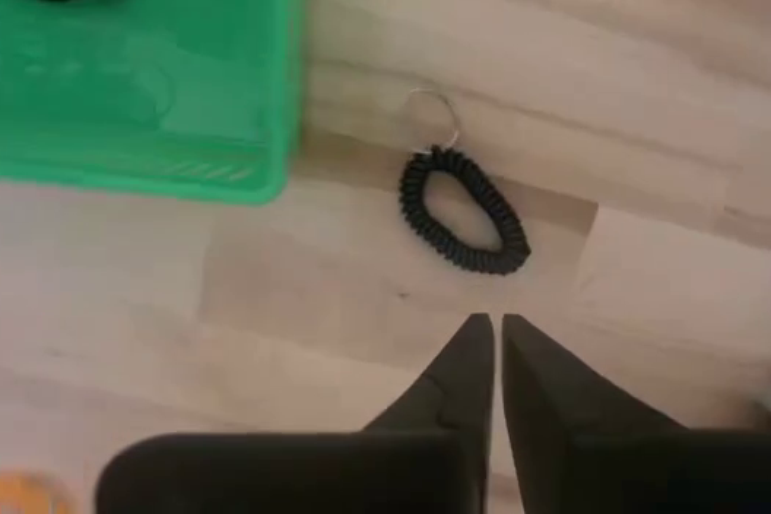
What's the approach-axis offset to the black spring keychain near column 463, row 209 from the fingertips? 93 millimeters
